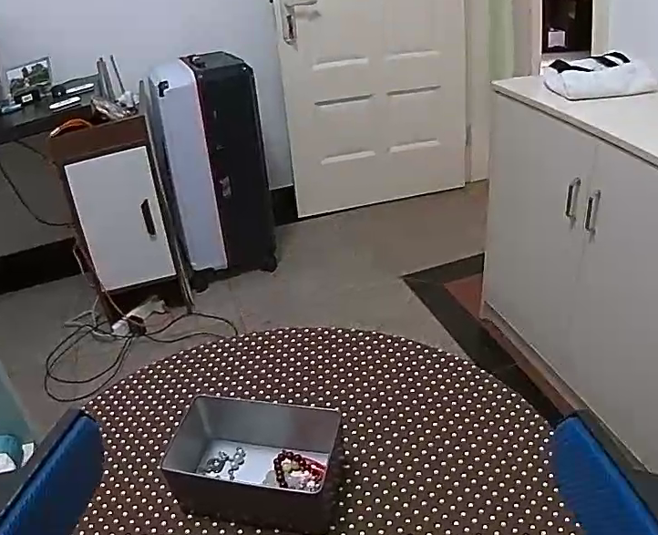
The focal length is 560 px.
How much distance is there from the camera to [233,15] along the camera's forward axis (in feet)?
6.81

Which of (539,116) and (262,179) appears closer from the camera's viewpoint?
(539,116)

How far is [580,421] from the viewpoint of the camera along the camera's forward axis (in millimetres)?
109

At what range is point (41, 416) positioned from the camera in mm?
1560

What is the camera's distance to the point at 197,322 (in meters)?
1.97

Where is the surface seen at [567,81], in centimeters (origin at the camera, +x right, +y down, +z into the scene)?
(58.6, -45.5, 124.5)

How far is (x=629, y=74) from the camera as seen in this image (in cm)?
128.3

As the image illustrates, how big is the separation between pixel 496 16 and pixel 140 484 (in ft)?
7.84

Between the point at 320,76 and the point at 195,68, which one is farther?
the point at 320,76

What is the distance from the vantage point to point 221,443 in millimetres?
558

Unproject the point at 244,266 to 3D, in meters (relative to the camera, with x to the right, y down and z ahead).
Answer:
(-0.329, -0.003, 2.185)

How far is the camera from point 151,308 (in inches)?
76.87

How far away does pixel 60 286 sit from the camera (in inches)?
87.13

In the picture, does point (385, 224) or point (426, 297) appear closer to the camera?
point (426, 297)

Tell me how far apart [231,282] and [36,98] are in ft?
3.37

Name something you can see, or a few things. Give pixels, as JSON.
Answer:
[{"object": "red bead bracelet", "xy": [298, 472]}]

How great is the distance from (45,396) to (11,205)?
0.91m

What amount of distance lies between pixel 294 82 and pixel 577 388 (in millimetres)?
1616
